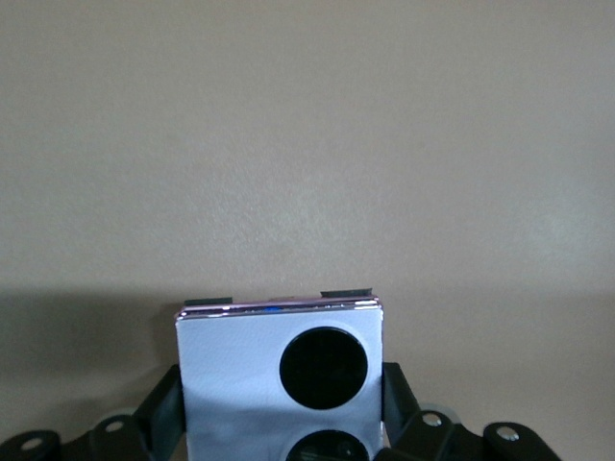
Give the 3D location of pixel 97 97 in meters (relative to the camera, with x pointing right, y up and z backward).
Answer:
(-0.091, 0.059, -0.158)

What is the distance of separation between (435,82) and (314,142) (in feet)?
0.269

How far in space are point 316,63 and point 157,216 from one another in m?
0.108

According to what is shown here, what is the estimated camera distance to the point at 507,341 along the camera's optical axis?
203mm

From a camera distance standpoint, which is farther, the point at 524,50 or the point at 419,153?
the point at 524,50

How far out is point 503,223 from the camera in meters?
0.209

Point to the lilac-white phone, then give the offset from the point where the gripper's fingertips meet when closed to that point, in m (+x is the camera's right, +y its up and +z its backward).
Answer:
(240, 370), offset (-0.014, 0.014, 0.032)

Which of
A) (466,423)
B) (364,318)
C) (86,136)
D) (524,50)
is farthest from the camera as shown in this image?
(524,50)

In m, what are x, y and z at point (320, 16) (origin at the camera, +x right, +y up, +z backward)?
(0.005, 0.112, -0.191)

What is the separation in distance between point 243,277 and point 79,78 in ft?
0.360

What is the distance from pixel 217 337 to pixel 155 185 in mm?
74

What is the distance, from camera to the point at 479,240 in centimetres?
20.4

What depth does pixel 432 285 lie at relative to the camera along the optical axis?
19.3 centimetres

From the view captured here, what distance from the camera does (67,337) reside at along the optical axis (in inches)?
5.76

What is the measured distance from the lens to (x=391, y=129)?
0.196 m

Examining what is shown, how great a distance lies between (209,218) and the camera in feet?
0.544

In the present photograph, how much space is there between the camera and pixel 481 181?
20.8 centimetres
